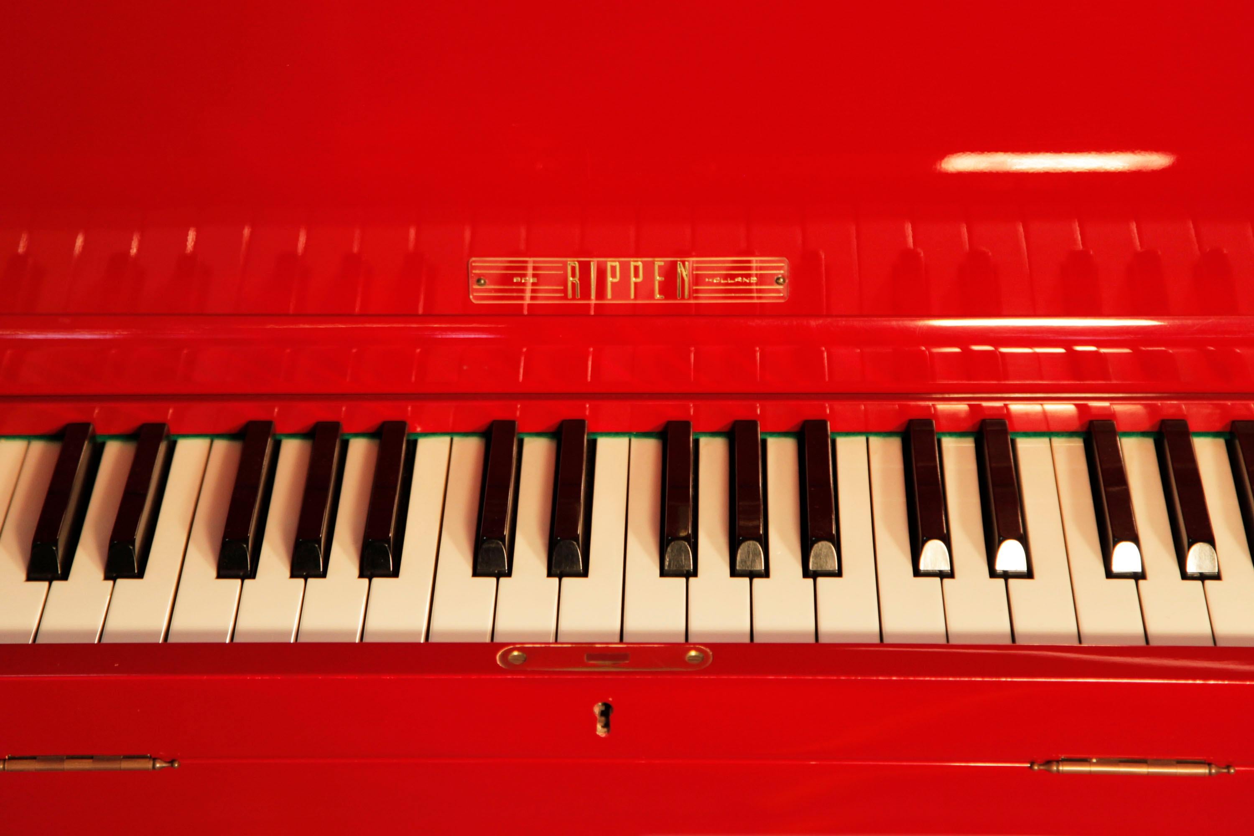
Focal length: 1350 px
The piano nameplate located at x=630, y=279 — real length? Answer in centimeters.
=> 11.9 cm
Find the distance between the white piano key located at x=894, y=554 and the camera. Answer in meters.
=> 0.513 m
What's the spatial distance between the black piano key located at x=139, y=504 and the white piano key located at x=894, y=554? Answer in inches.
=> 11.5 in
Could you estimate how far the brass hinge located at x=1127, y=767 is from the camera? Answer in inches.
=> 19.3 in
